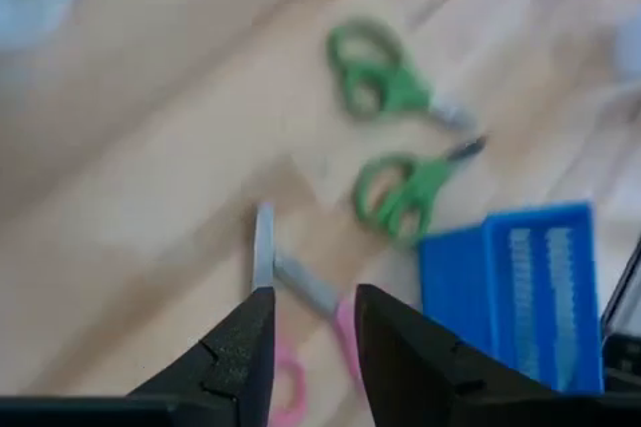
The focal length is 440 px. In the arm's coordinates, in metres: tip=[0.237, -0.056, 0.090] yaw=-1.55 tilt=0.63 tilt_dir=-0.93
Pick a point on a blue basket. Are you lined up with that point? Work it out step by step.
Blue basket: at (509, 289)
Where the gripper would land, going straight down: (182, 268)
Error right in the image ~ 0.236 m
Error up in the image ~ -0.025 m
Image right, in the arm's axes = (cos(yaw), sin(yaw)) = (cos(-1.55), sin(-1.55)) = (0.021, -1.000)
Image up, in the arm's axes = (-sin(yaw), cos(yaw)) = (1.000, 0.021)
Move = error right * image right + error up * image up = 0.236 * (0.021, -1.000) + (-0.025) * (1.000, 0.021) = (-0.020, -0.237) m
New position = tip + move = (0.237, -0.056) + (-0.020, -0.237) = (0.217, -0.293) m
Distance to move = sqrt((-0.020)**2 + (-0.237)**2) = 0.238 m
Lined up (within 0.02 m)? 0.238 >= 0.02, so no
